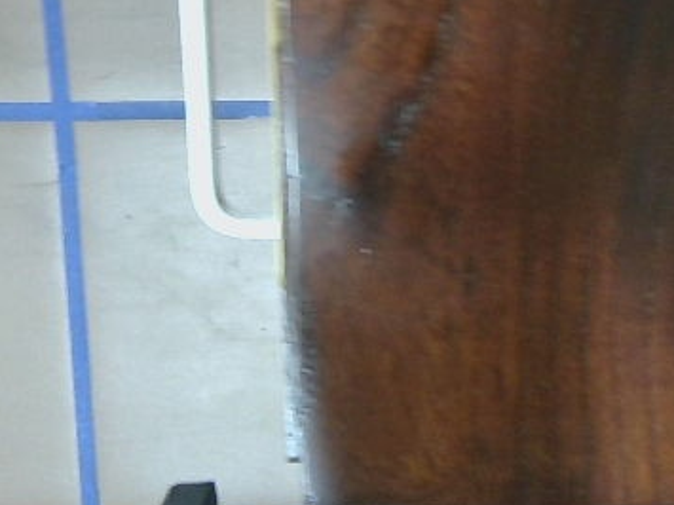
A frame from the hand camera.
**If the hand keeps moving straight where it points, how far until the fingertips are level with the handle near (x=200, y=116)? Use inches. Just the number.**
6.9

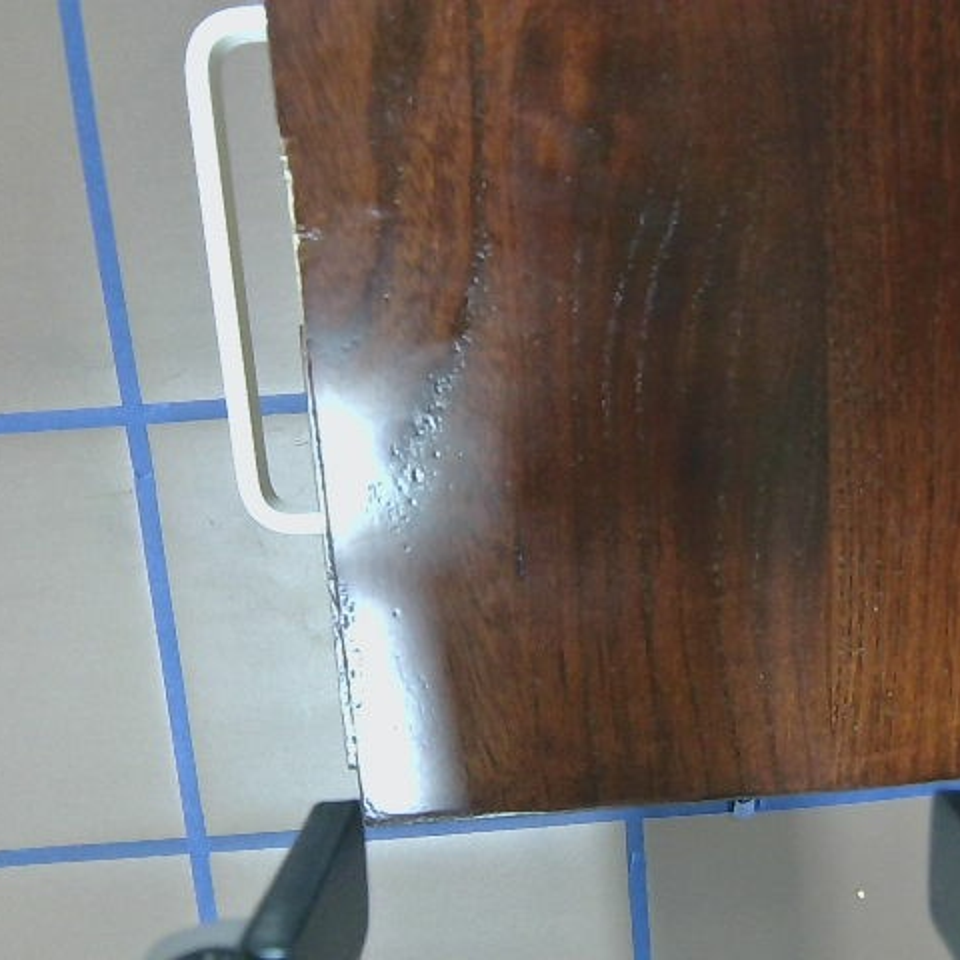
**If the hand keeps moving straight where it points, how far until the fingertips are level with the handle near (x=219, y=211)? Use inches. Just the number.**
6.1

